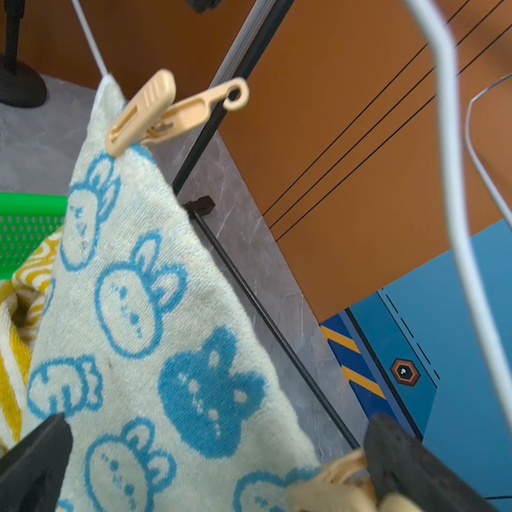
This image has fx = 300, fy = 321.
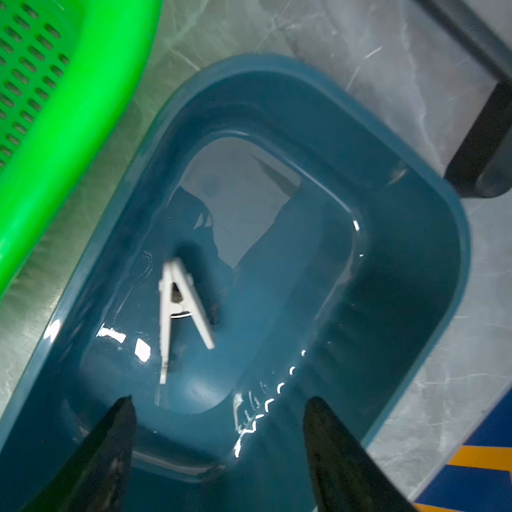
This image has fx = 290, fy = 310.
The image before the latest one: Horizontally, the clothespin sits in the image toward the left.
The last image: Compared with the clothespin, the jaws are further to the right in the image.
